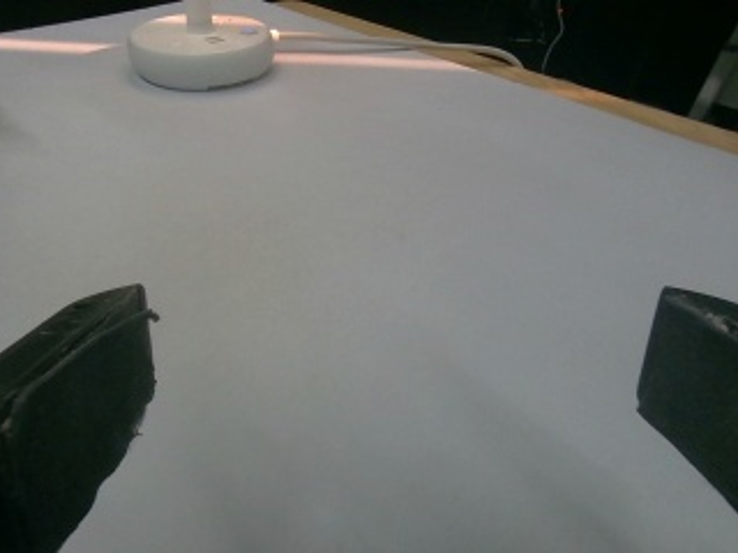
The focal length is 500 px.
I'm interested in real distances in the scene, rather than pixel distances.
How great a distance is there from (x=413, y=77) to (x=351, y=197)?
198 millimetres

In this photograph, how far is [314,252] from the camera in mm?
243

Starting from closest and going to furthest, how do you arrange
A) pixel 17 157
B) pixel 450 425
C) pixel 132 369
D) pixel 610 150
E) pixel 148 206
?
1. pixel 132 369
2. pixel 450 425
3. pixel 148 206
4. pixel 17 157
5. pixel 610 150

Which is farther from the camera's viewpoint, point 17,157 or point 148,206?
point 17,157

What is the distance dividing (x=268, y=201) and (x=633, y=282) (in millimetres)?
188

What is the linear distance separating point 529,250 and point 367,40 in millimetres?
327

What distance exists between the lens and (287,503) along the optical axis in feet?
0.498

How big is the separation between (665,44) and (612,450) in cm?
134.0

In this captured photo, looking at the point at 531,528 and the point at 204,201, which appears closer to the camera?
the point at 531,528

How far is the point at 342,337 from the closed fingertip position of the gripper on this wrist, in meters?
0.094

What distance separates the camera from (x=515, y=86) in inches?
16.75

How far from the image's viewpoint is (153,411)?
0.563ft

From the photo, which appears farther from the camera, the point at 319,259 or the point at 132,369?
the point at 319,259

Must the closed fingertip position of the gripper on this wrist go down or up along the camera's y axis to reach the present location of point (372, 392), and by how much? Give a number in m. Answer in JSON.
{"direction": "down", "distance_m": 0.036}

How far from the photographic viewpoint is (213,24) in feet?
1.322

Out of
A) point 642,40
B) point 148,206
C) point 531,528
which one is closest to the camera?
point 531,528

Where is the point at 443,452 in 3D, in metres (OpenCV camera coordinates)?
(0.025, 0.059, 0.169)

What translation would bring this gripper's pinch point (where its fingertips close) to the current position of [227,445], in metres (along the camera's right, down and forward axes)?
(-0.050, 0.050, 0.051)

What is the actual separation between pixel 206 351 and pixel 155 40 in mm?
302

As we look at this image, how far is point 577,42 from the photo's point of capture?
1.341 m

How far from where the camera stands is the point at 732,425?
7.5 centimetres

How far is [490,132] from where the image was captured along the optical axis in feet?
1.169

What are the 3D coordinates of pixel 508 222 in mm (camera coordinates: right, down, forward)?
(74, -29, 273)

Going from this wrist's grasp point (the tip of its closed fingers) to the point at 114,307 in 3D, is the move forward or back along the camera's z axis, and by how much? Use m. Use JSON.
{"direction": "back", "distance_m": 0.034}

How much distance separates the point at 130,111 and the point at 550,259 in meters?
0.298

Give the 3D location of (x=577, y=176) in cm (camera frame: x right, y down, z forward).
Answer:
(12.9, -6.2, 31.6)

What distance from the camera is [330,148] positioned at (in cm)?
32.4
